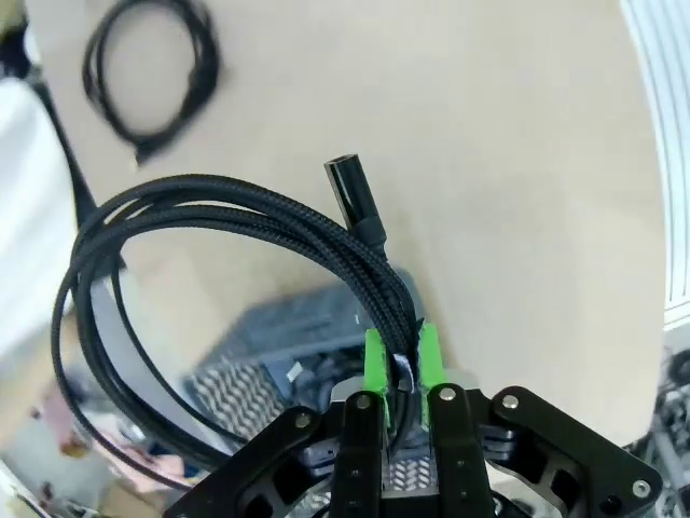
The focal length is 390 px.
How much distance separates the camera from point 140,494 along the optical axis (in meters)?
2.41

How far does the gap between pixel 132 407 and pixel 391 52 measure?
314 millimetres

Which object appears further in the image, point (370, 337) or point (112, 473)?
point (112, 473)

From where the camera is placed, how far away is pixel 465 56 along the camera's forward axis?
0.28m

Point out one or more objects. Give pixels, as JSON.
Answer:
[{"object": "coiled braided black cable", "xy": [248, 221]}]

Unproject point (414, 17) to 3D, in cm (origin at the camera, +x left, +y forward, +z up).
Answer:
(-5.6, 27.7, 20.5)

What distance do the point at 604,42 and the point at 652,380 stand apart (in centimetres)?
41.3

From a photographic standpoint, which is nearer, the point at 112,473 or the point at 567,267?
the point at 567,267

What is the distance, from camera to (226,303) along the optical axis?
432mm

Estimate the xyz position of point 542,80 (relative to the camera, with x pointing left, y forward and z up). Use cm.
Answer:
(-16.8, 28.0, 15.8)

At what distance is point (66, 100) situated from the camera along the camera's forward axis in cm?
35.2

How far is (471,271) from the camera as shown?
367mm

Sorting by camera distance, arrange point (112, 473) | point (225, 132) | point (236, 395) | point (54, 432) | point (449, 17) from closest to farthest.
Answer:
point (449, 17) < point (225, 132) < point (236, 395) < point (54, 432) < point (112, 473)

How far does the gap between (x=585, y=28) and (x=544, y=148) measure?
4.77 inches

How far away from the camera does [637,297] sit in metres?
0.35

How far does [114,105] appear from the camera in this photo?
346 millimetres

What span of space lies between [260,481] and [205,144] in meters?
0.34

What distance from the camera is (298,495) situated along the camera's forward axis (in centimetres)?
9.8
